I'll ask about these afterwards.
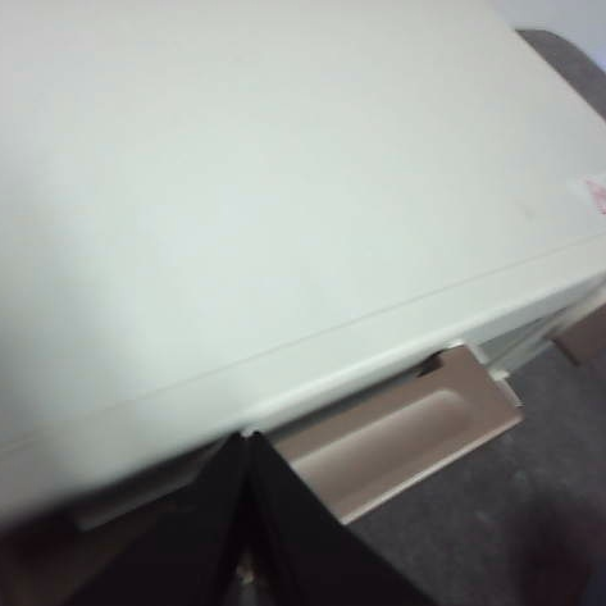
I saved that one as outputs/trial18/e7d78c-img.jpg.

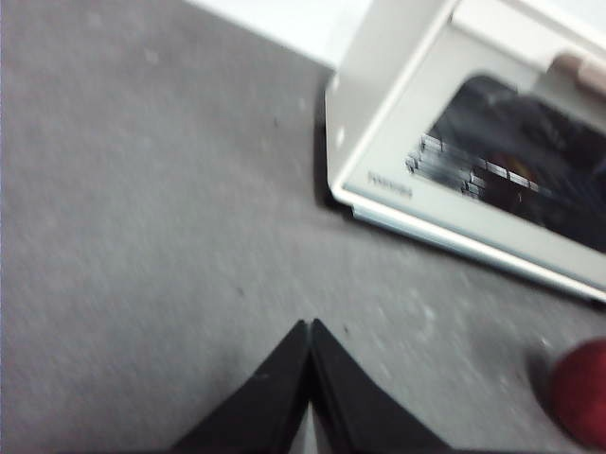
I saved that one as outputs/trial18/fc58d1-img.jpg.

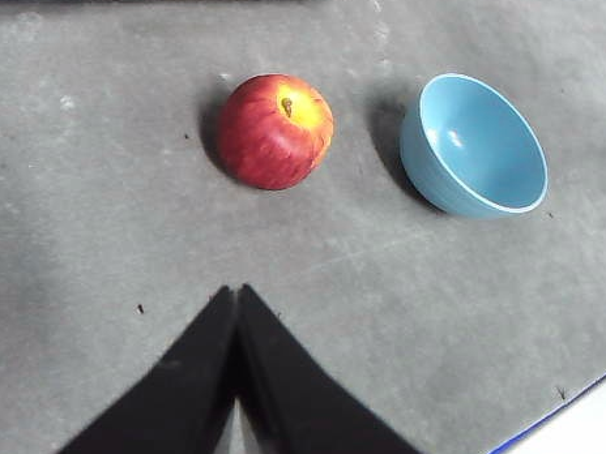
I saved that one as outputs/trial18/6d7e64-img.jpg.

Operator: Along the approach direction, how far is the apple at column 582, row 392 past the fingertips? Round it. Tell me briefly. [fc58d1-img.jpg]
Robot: Something like 13 cm.
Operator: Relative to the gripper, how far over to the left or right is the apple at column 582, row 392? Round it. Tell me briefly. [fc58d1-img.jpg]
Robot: Approximately 18 cm to the right.
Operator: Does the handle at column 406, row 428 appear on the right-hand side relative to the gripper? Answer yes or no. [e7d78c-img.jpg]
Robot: yes
